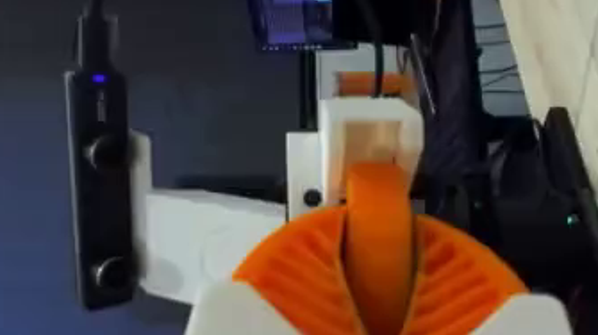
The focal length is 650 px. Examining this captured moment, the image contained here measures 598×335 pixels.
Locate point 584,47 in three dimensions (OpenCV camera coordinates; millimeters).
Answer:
(197, -83, 434)

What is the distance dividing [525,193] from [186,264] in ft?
0.89

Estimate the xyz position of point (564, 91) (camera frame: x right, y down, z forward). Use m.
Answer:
(0.199, -0.057, 0.472)

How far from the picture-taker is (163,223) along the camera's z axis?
34.0 centimetres

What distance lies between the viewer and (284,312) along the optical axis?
0.10 meters

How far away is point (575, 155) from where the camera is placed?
17.39 inches

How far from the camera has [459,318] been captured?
9.6cm

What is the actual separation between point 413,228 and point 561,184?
367 mm

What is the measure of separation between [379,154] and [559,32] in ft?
1.30

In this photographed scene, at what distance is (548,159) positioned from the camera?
1.558ft

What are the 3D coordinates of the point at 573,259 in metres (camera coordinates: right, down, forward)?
(0.179, 0.060, 0.409)

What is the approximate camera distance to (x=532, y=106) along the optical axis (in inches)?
21.70

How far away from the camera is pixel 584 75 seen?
435 mm

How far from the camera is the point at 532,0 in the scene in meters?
0.54

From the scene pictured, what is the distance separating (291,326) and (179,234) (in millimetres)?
254

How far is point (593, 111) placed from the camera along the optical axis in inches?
16.60

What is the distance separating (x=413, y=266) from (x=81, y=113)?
0.23 meters
